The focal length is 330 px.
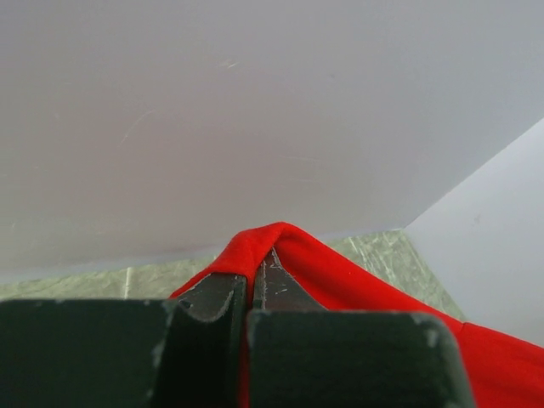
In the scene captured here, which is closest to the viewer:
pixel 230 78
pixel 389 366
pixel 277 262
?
pixel 389 366

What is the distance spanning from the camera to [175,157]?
21.0cm

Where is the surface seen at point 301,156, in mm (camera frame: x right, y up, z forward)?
(25, 41, 275)

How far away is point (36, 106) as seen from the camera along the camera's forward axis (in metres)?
0.15

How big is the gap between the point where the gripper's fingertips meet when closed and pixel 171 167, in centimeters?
9.8

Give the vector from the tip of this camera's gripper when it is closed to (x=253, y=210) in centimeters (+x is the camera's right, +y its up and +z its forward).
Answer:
(-1.0, 1.4, 15.8)

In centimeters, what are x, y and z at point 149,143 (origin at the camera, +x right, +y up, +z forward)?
(-7.0, 3.6, 19.1)

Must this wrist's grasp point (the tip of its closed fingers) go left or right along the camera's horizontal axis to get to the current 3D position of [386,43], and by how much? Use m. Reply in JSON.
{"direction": "right", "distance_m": 0.080}

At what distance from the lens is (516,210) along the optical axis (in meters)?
0.50

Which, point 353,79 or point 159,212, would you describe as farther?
point 159,212

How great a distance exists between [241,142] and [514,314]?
51.4cm

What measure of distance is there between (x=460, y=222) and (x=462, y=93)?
12.20 inches

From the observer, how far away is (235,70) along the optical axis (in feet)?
0.58

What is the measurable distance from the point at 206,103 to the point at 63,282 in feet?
0.53

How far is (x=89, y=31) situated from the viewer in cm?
13.1

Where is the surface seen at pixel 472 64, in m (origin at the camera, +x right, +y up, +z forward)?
(0.169, 0.119, 0.276)

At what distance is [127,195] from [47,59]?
0.10 metres

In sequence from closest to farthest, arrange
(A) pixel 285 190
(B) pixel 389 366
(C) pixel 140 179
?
(B) pixel 389 366, (C) pixel 140 179, (A) pixel 285 190

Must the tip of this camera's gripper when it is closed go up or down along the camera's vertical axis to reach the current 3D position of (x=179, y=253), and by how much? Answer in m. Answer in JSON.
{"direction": "down", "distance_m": 0.025}

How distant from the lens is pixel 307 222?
1.263ft

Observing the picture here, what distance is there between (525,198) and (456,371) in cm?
58.3

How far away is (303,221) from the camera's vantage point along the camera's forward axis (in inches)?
14.87

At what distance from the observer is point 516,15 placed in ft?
0.82

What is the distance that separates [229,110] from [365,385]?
18.9cm

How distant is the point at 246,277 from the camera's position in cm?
9.7

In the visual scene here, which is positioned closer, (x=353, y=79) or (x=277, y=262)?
(x=277, y=262)

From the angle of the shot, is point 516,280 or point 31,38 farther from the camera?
point 516,280
